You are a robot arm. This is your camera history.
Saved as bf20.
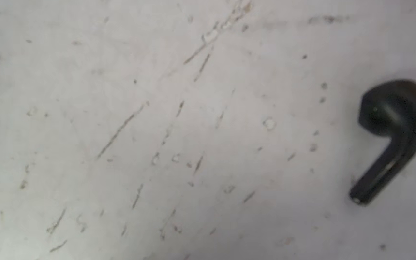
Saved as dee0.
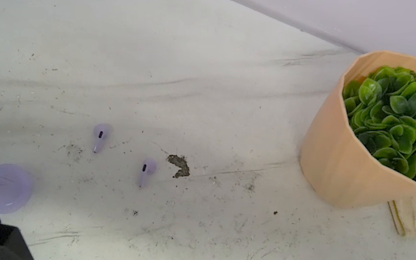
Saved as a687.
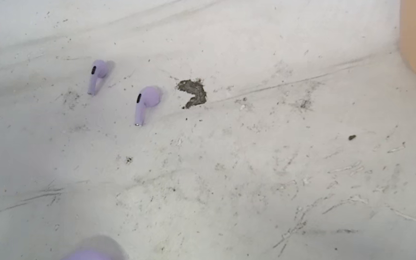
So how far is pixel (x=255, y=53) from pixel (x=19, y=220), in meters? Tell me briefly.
0.230 m or so.
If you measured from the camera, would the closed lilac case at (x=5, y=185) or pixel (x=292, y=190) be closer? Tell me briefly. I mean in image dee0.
The closed lilac case at (x=5, y=185) is in front.
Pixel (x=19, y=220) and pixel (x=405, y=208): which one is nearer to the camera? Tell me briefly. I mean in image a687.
Pixel (x=405, y=208) is closest.
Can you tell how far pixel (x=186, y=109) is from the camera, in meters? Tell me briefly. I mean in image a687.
Roughly 0.264 m from the viewpoint.
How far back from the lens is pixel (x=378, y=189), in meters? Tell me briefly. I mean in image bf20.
It's about 0.090 m away.
